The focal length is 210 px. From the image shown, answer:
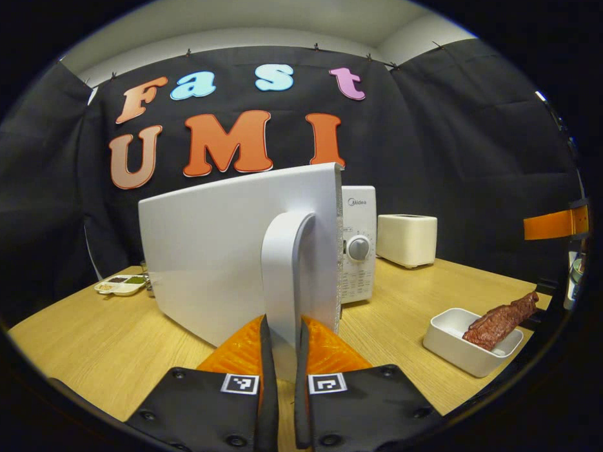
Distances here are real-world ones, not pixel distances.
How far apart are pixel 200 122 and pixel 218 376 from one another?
0.929 m

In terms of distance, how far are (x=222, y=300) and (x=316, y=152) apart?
0.777 metres

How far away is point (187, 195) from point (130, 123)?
3.134 ft

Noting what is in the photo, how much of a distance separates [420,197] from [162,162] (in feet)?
4.036

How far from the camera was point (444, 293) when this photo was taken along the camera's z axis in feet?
1.183

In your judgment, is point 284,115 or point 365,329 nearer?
point 365,329

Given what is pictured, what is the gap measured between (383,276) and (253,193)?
50.0 centimetres

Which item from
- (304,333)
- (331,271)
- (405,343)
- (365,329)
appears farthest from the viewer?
(365,329)

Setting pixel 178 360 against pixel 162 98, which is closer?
pixel 178 360

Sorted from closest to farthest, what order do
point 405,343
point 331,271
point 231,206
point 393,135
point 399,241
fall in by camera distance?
point 331,271 < point 231,206 < point 405,343 < point 399,241 < point 393,135

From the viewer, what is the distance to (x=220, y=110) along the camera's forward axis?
2.317 feet

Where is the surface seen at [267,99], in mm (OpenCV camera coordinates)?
(-130, -635, 745)

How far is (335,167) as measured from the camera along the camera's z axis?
125 mm

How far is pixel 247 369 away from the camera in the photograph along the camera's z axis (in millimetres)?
72

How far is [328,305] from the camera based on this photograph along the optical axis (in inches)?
5.49

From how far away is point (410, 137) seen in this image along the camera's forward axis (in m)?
0.905

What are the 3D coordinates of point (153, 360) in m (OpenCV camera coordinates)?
(-0.199, 0.218, 0.171)

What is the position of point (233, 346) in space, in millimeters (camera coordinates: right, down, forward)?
(-36, 76, 92)

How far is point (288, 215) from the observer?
0.127 meters

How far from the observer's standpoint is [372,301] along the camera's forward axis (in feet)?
1.264

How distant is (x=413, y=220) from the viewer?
0.533 m

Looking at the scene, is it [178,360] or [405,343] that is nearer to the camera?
[178,360]

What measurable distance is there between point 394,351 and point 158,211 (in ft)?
1.243
